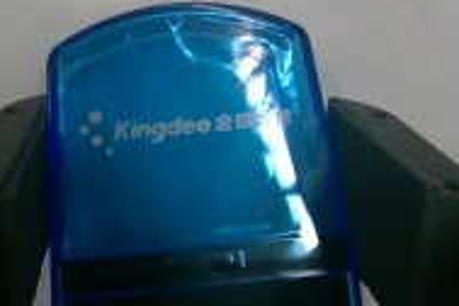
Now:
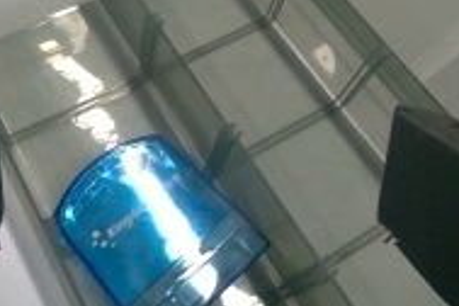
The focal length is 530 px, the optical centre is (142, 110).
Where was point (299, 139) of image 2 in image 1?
out of view
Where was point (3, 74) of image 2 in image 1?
out of view
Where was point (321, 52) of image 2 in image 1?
out of view
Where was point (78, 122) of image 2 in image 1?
out of view
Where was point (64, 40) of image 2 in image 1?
out of view
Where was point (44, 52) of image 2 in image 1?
out of view
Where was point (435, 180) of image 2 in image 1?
on the gripper
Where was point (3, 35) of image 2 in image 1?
out of view
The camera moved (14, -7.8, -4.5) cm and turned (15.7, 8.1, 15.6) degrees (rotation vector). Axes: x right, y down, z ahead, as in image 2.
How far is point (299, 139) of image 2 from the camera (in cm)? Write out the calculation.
Match in image 1: out of view, so can't triangulate
Depth ≈ 21.0 cm
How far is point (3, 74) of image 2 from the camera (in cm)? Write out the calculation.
Match in image 1: out of view, so can't triangulate
Depth ≈ 21.7 cm
